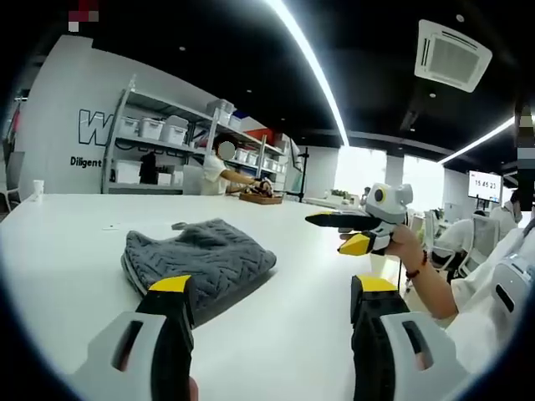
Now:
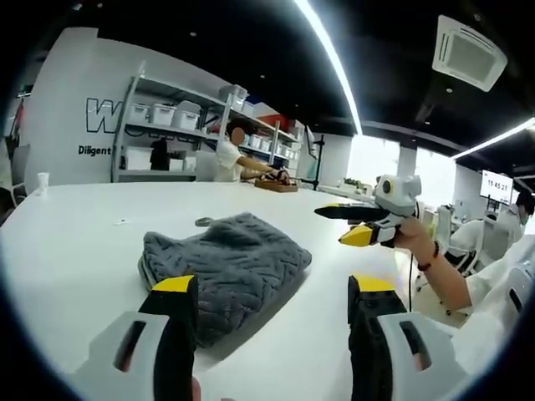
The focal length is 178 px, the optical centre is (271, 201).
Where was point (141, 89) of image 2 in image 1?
[131, 103]
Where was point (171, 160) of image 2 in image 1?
[160, 174]
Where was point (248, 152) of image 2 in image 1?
[236, 166]
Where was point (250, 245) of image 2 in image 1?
[217, 245]
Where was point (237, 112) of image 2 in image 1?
[224, 126]
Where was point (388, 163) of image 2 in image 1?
[375, 172]
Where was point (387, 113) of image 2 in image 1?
[372, 122]
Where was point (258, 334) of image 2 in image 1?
[216, 319]
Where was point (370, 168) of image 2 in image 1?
[357, 178]
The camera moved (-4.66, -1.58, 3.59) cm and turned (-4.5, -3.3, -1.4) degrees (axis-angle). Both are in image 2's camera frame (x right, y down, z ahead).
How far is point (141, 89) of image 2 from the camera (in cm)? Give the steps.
Match in image 1: (131, 103)
Lens distortion: too large to triangulate
Estimated depth ≈ 148.7 cm
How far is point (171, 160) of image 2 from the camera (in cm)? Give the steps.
Match in image 1: (160, 174)
Lens distortion: too large to triangulate
Estimated depth ≈ 217.2 cm
